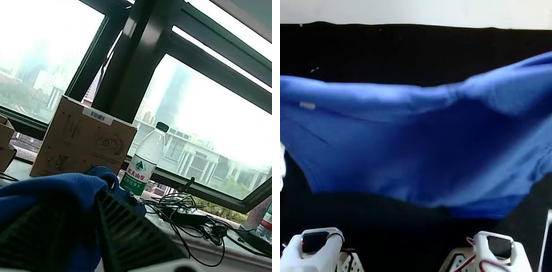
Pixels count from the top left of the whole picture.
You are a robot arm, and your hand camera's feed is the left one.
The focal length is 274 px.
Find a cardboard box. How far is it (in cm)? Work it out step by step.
Location: (83, 143)
Edge pixels: (45, 134), (120, 167)
Size in pixels = √((120 − 45)² + (167 − 134)²) = 82 px
Real size ≈ 18.2 cm
Depth = focal length × real size ÷ size in pixels = 274 × 18.2 ÷ 82 = 60.8 cm
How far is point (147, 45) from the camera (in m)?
0.635
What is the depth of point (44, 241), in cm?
9.3
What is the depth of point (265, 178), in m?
1.075
